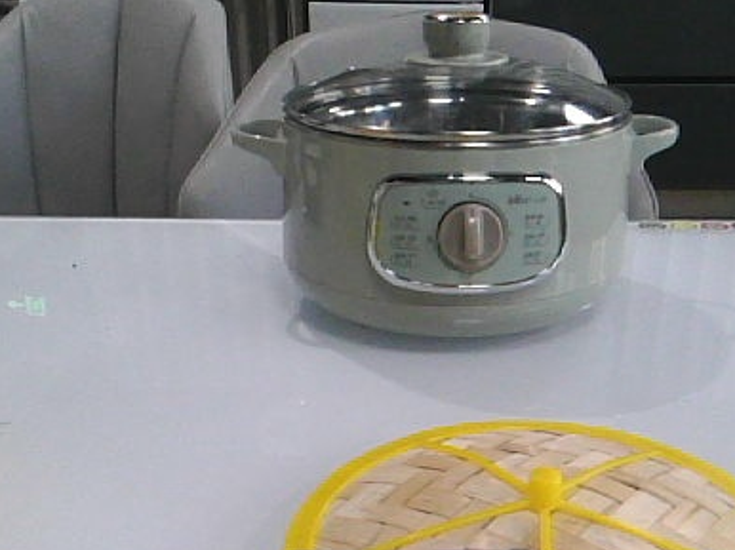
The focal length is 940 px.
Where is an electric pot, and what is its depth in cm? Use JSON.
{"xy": [456, 177], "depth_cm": 54.9}
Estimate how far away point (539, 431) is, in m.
0.475
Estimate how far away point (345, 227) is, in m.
0.585
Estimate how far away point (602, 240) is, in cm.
60.8
